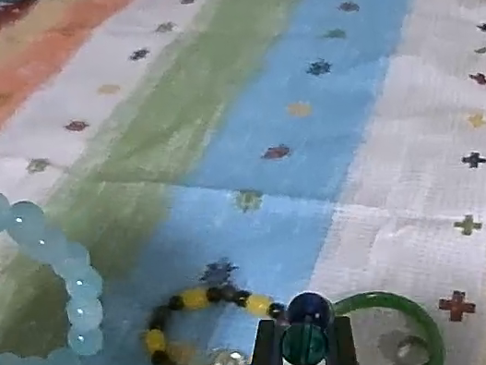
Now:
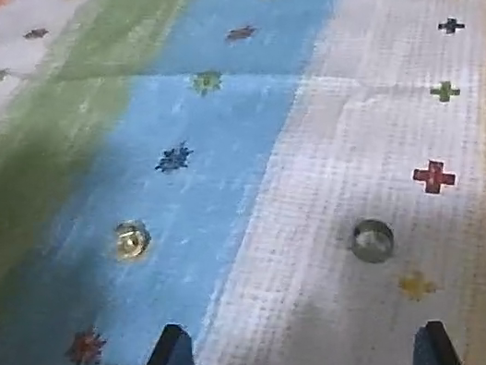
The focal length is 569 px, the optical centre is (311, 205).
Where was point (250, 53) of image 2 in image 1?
[285, 174]
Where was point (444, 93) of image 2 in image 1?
[466, 227]
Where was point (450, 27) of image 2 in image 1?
[473, 161]
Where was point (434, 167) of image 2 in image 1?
[457, 297]
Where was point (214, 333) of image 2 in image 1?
out of view
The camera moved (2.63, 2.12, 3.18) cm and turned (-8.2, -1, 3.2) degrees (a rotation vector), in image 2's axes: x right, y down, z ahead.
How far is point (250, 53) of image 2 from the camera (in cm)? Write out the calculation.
Same point in image 1: (285, 174)
Lens distortion: too large to triangulate
Depth by eye ≈ 35.4 cm
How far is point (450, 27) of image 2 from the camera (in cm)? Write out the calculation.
Same point in image 1: (473, 161)
Lens distortion: too large to triangulate
Depth by eye ≈ 33.4 cm
